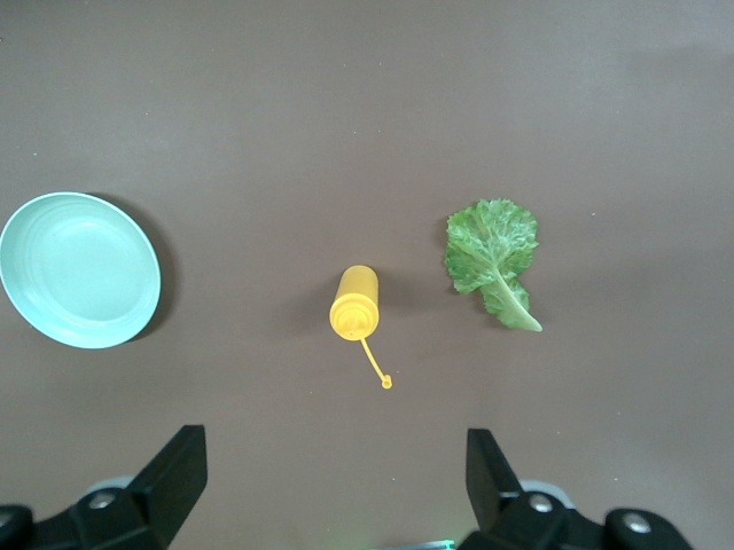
If a divider is placed between the green lettuce leaf and the yellow squeeze bottle at column 356, row 314, on which side of it in the image does the yellow squeeze bottle at column 356, row 314 end up, left or right?
=> Left
To tap the green lettuce leaf on the edge nearest to the gripper, which edge should the gripper aim for, right or left as seen by the camera?
=> Left
